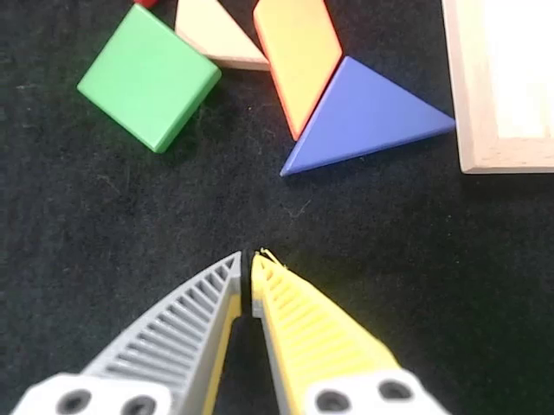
Q1. Give the depth of the spot at [231, 29] relative to the camera.
A1. ~13.6 cm.

Q2. Find the depth of the spot at [204, 194].
A2. ~13.7 cm.

Q3. So how far is the spot at [551, 334] from the spot at [46, 83]?
A3. ~19.8 cm.

Q4. Tell me the distance from the viewpoint to the spot at [551, 334].
A4. ~13.7 cm.

Q5. Guess how far the spot at [292, 15] is from the lens.
A5. ~13.8 cm.

Q6. the depth at the spot at [46, 83]?
A6. ~14.0 cm.

